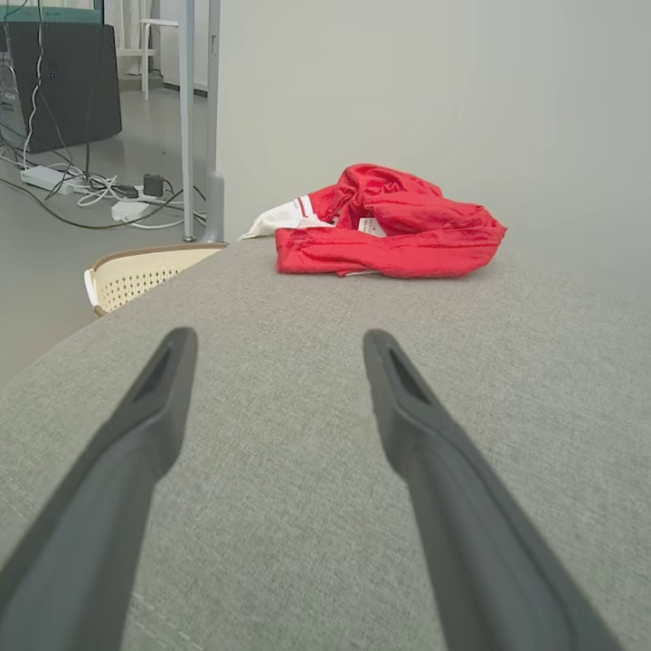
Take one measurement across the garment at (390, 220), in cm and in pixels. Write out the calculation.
True span ≈ 25.8 cm
Endpoints: (260, 216), (501, 224)
Apparent span = sqrt((501 - 260)^2 + (224 - 216)^2) = 241 px
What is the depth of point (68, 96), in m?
1.805
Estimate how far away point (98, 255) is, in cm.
124.6
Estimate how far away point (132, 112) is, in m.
2.407
